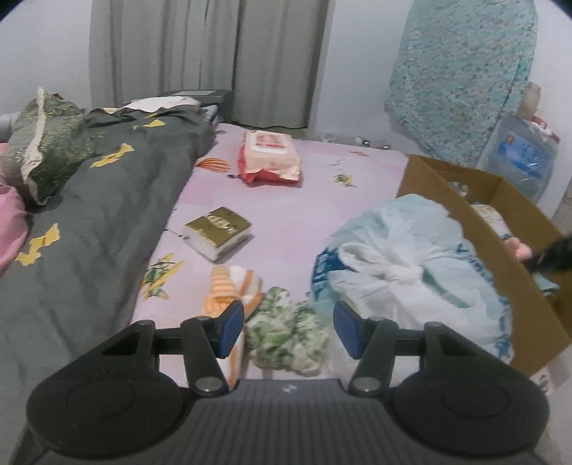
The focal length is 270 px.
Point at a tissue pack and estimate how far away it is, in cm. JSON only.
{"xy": [217, 231], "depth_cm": 31.4}
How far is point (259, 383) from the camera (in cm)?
6.1
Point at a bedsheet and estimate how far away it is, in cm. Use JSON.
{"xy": [286, 215], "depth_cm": 41.6}
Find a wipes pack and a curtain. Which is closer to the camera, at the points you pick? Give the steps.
Wipes pack: pixel (270, 156), depth ≈ 46.9 cm
Curtain: pixel (207, 54), depth ≈ 189.5 cm
Compare the depths: 46.9 < 189.5
Closer to the camera: wipes pack
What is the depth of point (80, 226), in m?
0.244
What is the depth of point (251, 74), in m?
2.064
